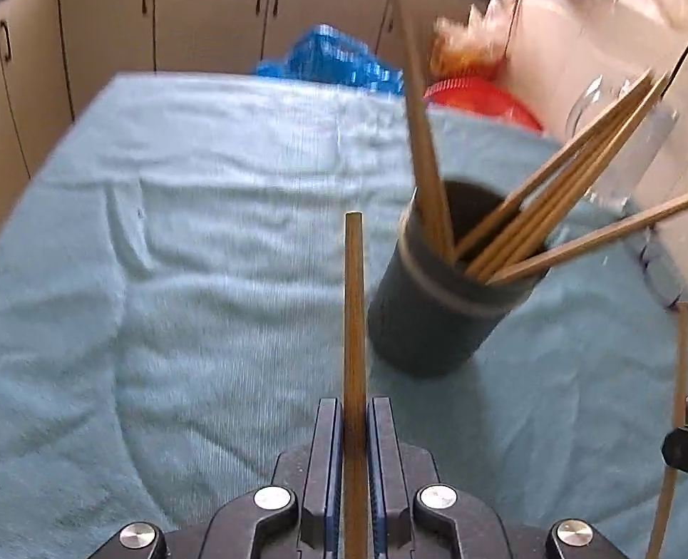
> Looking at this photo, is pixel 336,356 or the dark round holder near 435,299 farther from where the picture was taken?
I think pixel 336,356.
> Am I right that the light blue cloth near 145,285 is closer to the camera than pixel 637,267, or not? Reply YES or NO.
YES
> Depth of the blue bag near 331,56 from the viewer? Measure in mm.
788 mm.
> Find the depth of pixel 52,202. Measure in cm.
30.4 cm or so.
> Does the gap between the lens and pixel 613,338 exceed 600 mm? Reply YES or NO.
NO
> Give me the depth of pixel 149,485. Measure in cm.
19.2 cm from the camera.
